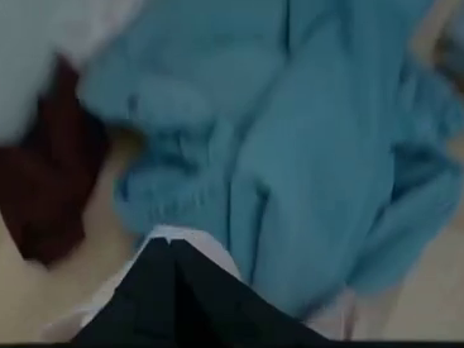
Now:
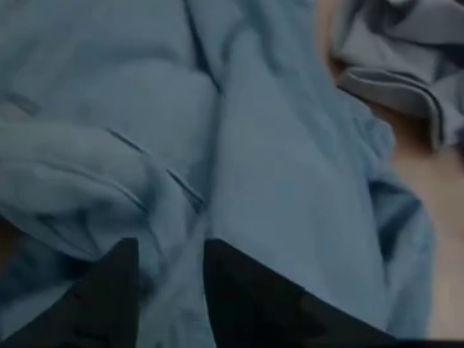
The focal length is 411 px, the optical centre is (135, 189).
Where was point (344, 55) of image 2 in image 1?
[454, 37]
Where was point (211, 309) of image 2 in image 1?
on the gripper
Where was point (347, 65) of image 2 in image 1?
[453, 46]
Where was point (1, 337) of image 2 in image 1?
[129, 190]
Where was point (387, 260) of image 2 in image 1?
[391, 204]
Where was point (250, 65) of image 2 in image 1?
[320, 50]
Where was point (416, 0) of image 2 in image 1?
out of view
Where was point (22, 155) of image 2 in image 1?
[151, 97]
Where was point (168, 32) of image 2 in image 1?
[265, 22]
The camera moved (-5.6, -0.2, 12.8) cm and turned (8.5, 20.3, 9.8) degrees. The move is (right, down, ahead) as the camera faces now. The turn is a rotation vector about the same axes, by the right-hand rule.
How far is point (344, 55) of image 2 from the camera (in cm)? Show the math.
In image 1: (454, 37)
Lens distortion: too large to triangulate
Estimated depth: about 33.6 cm
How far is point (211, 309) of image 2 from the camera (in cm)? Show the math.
In image 1: it moves with the camera, so can't triangulate
Estimated depth: about 9.7 cm
